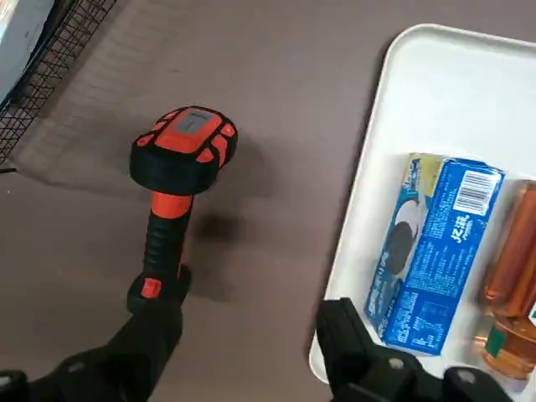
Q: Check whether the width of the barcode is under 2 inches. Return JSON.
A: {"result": true}
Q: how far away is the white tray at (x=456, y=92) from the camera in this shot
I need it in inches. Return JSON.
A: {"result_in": 11.8}
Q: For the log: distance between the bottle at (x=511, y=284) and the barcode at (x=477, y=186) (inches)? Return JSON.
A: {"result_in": 4.7}
